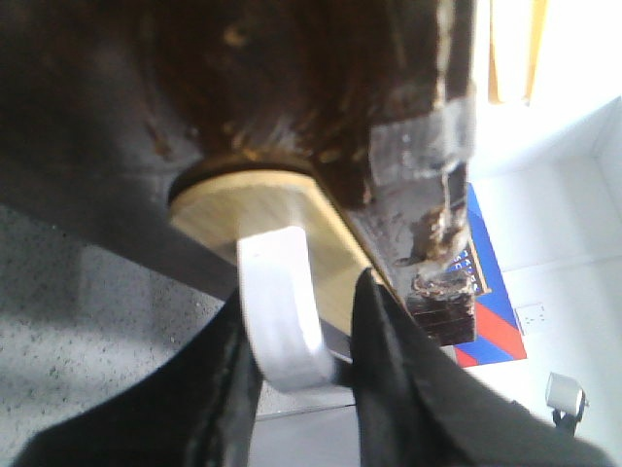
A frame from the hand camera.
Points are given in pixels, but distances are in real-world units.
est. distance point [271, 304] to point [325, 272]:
31 millimeters
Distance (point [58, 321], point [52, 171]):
196 millimeters
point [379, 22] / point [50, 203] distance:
67 millimeters
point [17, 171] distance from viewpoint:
77 millimeters
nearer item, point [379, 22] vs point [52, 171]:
Point [379, 22]
